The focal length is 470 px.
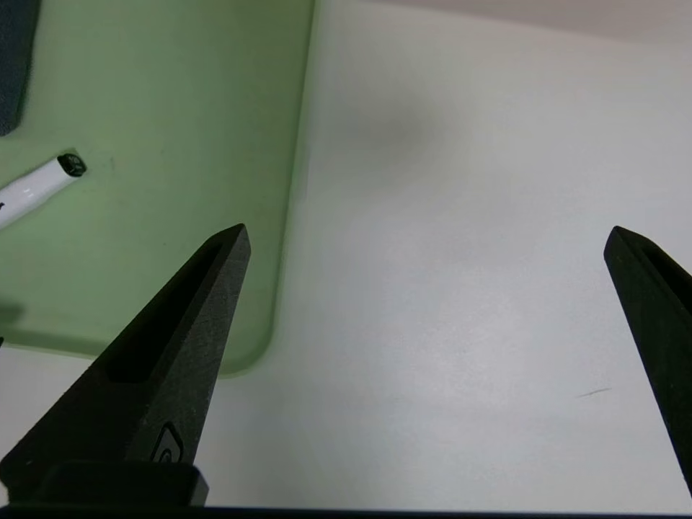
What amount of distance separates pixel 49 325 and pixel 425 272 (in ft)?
0.754

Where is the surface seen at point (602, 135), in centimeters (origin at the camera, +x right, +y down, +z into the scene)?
(15.0, -7.3, 26.1)

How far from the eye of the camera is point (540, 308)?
275mm

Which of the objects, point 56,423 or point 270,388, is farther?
point 270,388

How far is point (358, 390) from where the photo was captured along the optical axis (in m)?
0.290

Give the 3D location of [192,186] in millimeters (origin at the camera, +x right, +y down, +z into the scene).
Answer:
(-88, -43, 281)

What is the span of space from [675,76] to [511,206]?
12.0 centimetres

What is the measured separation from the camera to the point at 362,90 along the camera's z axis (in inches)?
10.57

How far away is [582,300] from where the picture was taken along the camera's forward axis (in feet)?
0.894

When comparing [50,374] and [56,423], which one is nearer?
[56,423]

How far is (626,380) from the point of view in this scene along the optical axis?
27.6 cm

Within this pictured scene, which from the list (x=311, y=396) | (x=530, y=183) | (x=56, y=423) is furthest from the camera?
(x=311, y=396)

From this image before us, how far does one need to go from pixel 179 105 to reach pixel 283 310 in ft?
0.434

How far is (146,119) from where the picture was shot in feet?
0.911

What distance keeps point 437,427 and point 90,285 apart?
22.8cm

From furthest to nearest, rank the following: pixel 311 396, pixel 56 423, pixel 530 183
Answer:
1. pixel 311 396
2. pixel 530 183
3. pixel 56 423

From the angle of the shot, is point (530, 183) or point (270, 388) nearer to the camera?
point (530, 183)

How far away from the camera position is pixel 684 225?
0.863 ft

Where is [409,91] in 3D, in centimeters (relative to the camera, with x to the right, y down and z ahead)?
(3.7, -9.6, 26.7)

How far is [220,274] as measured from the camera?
0.333ft

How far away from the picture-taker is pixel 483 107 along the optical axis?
265mm

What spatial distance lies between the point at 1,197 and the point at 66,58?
0.086 metres
